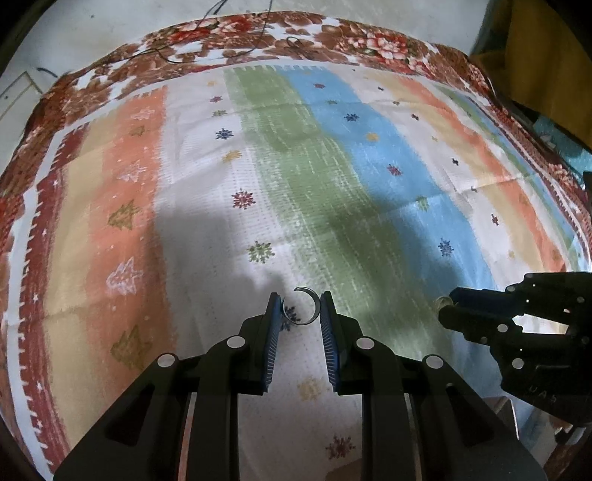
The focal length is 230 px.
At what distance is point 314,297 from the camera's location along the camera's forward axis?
0.176 m

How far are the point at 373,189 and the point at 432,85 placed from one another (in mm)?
624

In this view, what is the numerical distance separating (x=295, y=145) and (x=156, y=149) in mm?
183

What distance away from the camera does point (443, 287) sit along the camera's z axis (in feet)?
0.642

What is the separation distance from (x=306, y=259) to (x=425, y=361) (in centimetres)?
13.9

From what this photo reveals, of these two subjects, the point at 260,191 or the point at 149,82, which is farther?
the point at 149,82

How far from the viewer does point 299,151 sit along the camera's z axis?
0.260 m

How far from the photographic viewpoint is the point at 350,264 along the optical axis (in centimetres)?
19.8

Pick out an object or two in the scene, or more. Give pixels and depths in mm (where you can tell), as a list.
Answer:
- silver ring (304, 306)
- striped cloth (333, 177): 247 mm

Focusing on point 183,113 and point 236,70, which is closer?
point 183,113

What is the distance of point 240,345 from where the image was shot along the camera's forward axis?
0.248ft

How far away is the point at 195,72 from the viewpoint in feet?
1.179

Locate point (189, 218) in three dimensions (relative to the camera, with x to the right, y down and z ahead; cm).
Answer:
(-10.1, -2.1, 20.1)

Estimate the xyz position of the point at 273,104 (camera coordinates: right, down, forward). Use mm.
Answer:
(-35, -209, 309)

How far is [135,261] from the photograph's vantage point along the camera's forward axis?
17.4 centimetres

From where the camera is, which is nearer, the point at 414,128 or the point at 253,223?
the point at 253,223

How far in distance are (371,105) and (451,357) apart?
0.398m

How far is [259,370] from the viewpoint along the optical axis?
68mm
